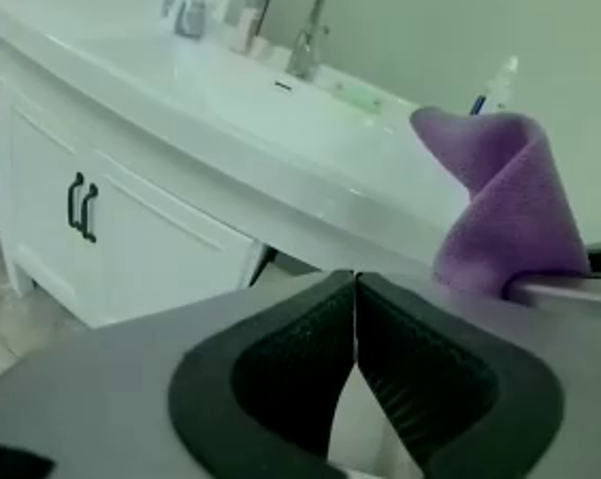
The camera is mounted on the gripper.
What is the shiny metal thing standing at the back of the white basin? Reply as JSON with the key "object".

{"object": "tap"}

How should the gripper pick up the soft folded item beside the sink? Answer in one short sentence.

Close the jaws gently on a raised fold and lift it slowly.

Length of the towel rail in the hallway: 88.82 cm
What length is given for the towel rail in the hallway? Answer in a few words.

88.82 cm

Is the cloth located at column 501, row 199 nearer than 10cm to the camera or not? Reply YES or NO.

NO.

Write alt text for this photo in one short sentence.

A dark gripper in front of a white sink and cabinet, with a purple cloth to the right.

